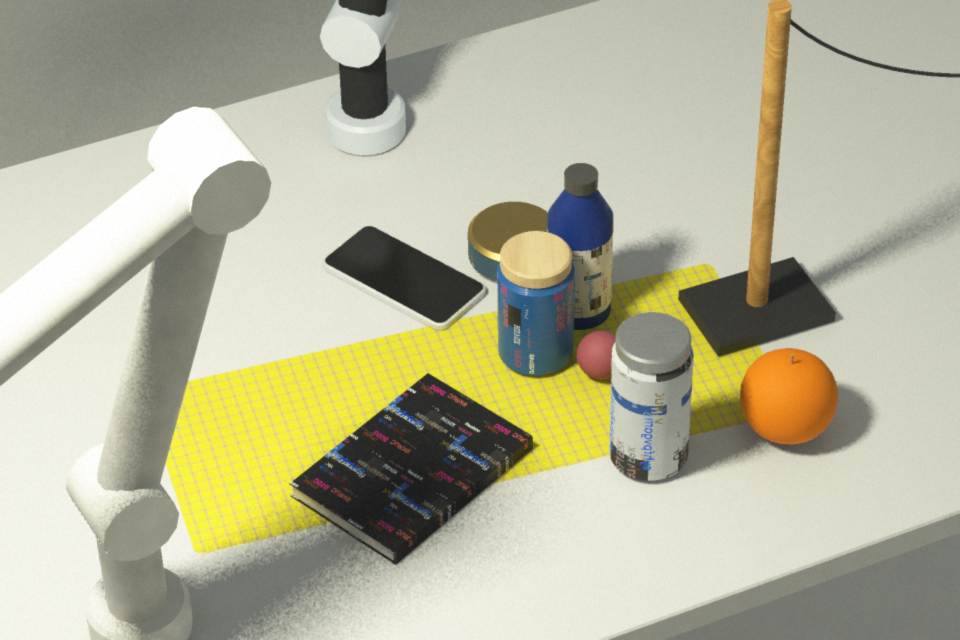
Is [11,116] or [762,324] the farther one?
[11,116]

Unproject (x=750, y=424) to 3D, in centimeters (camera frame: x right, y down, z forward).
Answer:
(23.2, 8.9, 231.3)

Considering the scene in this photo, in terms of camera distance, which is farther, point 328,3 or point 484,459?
point 328,3

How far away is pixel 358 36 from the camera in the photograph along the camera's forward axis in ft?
8.301

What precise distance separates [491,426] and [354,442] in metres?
0.119

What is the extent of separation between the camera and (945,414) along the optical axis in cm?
235.7

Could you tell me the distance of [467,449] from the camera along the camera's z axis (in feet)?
7.580

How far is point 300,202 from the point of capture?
8.451 feet

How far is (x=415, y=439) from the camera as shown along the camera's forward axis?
7.611 ft

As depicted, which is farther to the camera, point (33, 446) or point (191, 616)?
point (33, 446)

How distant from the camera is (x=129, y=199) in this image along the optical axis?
1.883 m

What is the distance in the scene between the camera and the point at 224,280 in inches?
98.27

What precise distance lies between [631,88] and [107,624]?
853mm

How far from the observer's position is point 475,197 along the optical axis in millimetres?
2578

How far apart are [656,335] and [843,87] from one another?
1.876ft

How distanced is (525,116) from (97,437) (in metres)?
0.580

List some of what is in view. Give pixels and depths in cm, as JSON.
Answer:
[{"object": "ball", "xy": [596, 354], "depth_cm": 236.5}, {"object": "phone", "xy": [404, 277], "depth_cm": 248.3}]

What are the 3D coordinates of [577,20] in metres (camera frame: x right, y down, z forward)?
(0.100, -0.309, 2.782)
